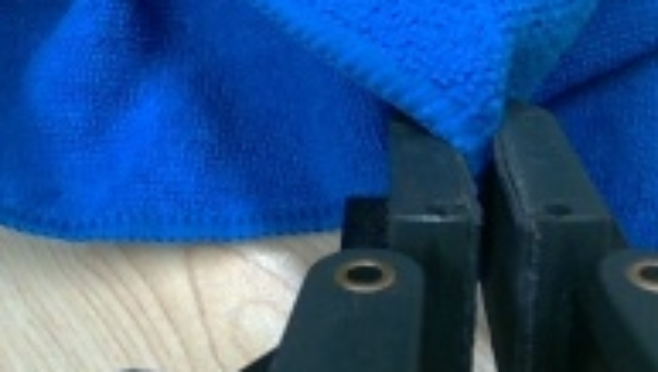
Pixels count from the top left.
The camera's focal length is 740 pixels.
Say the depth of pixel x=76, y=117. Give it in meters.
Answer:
0.182
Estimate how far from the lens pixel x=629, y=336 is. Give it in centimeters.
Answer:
6.1
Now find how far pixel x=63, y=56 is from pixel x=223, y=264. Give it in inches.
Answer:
2.6
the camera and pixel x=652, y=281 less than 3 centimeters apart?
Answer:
no
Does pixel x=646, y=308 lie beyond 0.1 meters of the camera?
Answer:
no
